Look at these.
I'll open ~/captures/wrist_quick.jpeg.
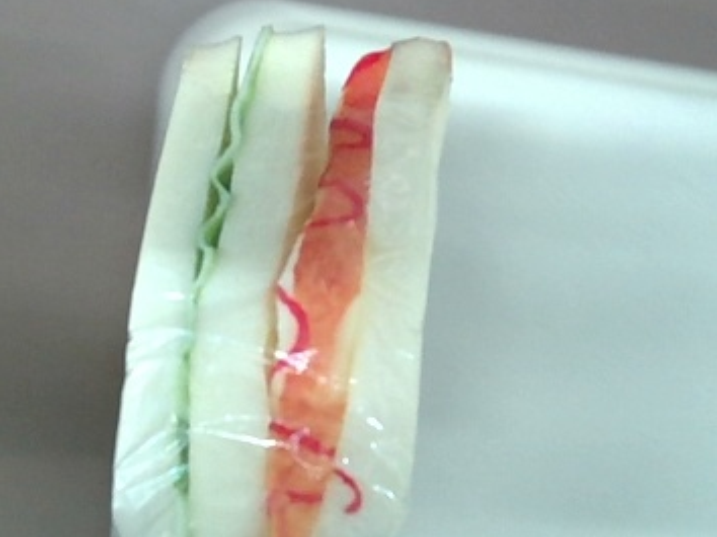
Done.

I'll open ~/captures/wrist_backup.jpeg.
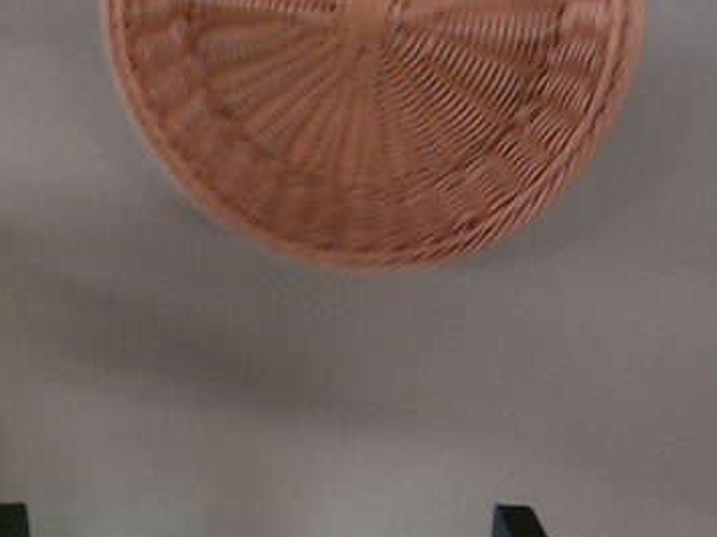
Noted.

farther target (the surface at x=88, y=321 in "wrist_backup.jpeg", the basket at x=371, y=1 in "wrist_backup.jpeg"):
surface at x=88, y=321 in "wrist_backup.jpeg"
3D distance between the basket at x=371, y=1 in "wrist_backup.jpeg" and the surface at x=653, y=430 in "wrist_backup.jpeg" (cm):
36
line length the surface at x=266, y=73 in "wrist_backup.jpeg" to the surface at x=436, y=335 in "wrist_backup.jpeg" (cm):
22
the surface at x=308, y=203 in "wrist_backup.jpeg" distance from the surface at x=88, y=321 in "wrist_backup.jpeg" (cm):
21
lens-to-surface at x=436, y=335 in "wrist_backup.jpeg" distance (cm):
57
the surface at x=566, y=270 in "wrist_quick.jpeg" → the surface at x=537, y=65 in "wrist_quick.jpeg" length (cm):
7
